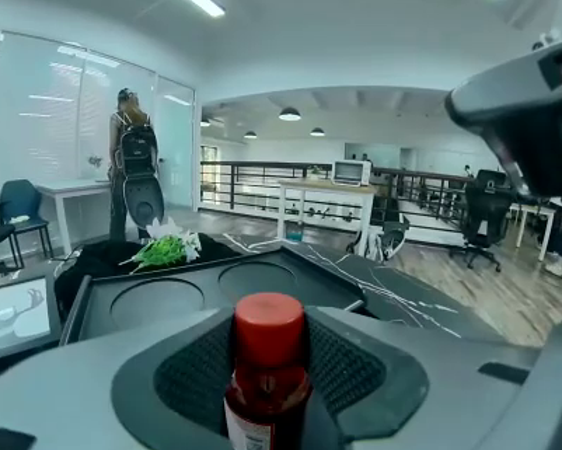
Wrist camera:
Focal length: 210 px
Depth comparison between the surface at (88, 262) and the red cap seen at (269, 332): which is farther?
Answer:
The surface at (88, 262) is further.
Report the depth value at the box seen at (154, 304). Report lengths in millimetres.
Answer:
About 164 millimetres from the camera.
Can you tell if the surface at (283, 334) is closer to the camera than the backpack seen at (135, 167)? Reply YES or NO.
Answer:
YES.
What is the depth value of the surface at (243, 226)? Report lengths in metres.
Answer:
Depth: 3.151 metres.
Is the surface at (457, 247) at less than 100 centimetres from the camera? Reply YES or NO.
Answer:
NO.
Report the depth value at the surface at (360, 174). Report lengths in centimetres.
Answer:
Depth: 222.3 centimetres.
